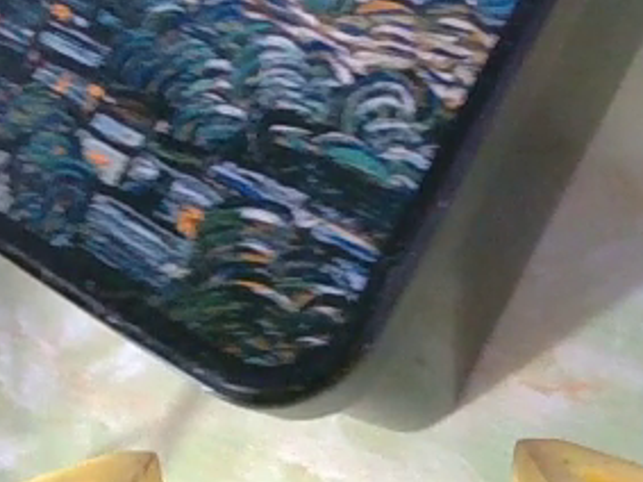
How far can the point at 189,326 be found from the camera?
110 millimetres

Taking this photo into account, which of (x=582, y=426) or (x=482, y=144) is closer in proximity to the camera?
(x=482, y=144)

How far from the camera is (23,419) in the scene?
21.5 centimetres

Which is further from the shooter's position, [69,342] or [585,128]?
[69,342]

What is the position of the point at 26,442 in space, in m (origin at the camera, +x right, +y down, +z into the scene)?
(-0.069, 0.047, 0.213)

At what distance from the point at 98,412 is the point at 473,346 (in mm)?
90

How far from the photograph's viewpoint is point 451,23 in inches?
4.37

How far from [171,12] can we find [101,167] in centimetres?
2.4

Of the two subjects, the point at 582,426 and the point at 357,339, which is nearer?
the point at 357,339

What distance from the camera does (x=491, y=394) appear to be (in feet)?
0.591

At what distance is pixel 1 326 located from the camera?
0.739 feet

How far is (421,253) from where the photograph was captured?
106 millimetres

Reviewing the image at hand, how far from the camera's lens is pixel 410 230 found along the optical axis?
10.6 centimetres

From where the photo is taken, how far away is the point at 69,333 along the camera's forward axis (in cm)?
21.8

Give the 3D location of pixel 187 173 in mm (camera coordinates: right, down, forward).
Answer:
(-17, -9, 115)

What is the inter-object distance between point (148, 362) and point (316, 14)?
0.115m

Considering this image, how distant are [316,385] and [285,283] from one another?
0.013 meters

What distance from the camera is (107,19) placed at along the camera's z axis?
12.7cm

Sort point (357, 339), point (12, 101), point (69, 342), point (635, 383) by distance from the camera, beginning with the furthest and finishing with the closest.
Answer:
point (69, 342)
point (635, 383)
point (12, 101)
point (357, 339)

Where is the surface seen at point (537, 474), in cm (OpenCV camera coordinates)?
(2.0, 2.1, 8.4)

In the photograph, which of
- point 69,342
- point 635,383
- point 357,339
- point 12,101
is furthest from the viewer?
point 69,342

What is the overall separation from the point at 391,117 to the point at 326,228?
16 mm
